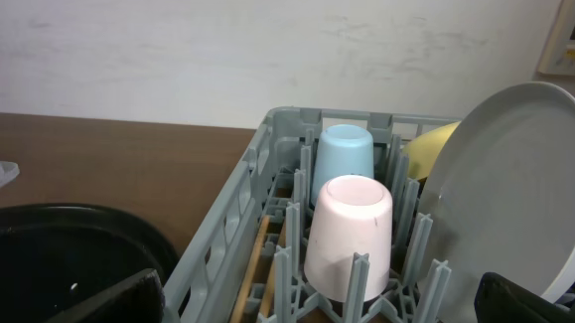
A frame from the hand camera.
Which one's closer to the fingers, the pink cup at (352, 224) or the light-blue cup at (345, 145)?
the pink cup
